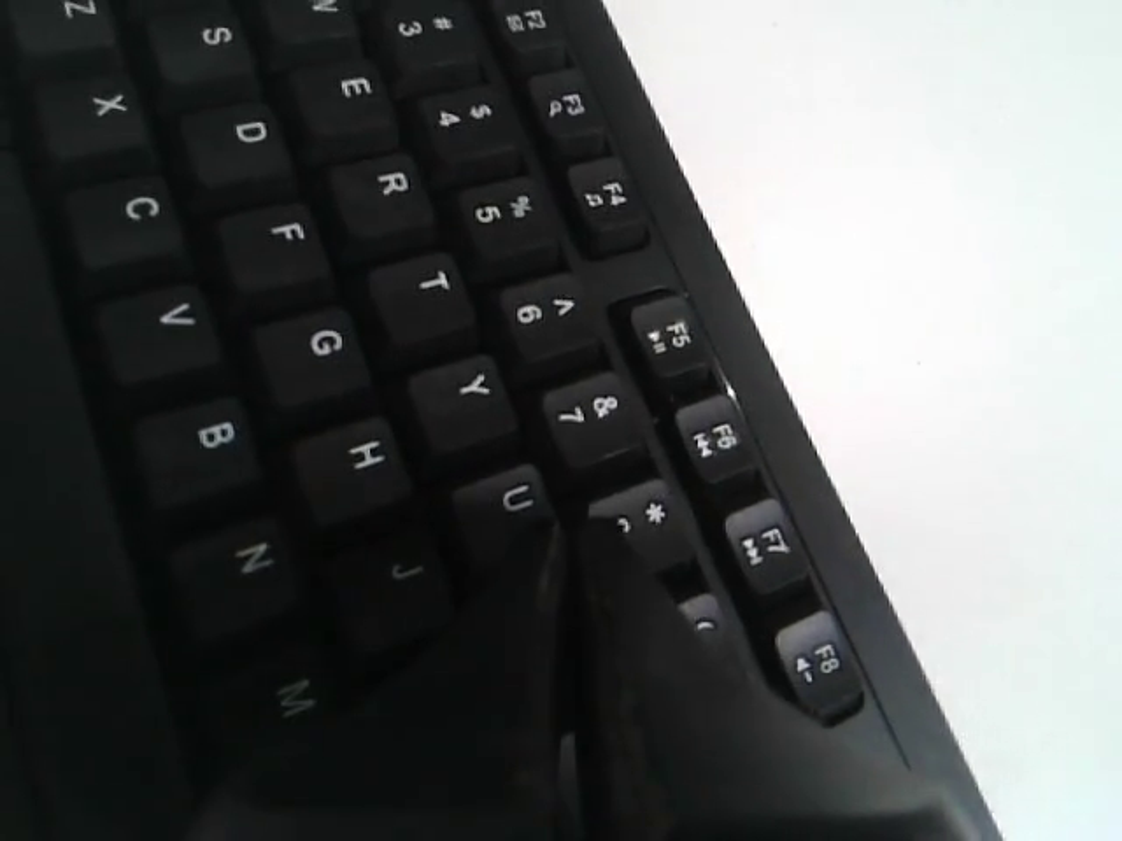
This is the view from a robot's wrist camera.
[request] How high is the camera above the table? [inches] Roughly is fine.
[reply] The camera is at 6 inches.
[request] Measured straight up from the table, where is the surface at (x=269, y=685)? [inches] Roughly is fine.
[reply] It's 1 inch up.
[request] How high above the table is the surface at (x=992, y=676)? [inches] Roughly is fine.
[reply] It's 0 inches up.
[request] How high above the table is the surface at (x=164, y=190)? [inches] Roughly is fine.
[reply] It's 1 inch up.
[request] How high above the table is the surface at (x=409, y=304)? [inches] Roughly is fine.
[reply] It's 1 inch up.
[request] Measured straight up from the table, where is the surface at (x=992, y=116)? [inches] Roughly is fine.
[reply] Its height is 0 inches.
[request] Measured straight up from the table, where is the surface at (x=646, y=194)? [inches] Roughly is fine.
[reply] It's 1 inch up.
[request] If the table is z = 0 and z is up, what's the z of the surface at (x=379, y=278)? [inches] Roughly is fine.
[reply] Its height is 1 inch.
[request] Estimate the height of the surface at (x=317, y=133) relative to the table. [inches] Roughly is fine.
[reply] It's 1 inch up.
